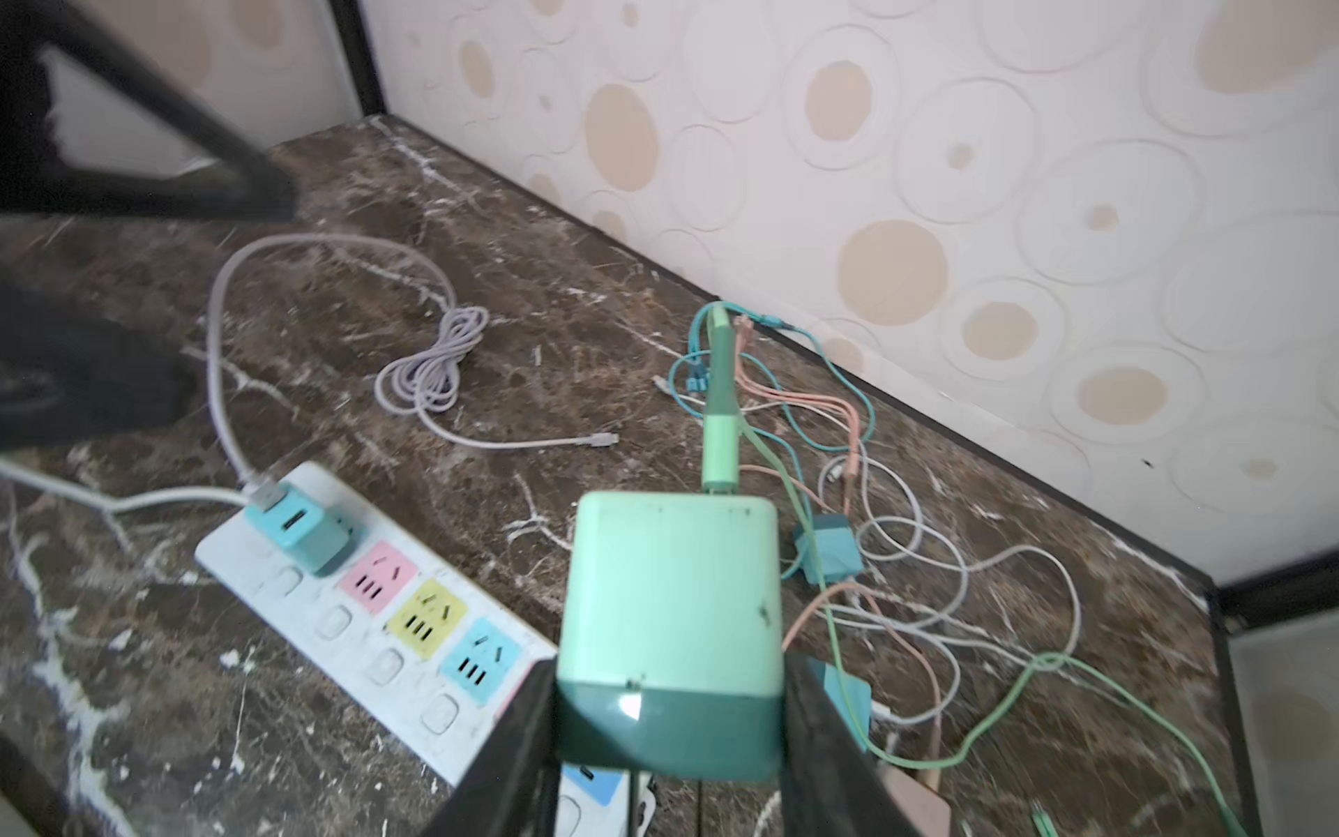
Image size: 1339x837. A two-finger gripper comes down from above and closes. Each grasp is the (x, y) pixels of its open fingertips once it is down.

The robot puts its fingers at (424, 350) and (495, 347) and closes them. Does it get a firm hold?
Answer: Yes

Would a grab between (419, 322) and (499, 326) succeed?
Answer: No

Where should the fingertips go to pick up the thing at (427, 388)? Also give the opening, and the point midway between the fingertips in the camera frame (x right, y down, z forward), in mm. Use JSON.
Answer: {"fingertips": [[384, 379], [469, 370]], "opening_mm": 69, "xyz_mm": [-214, -32, 416]}

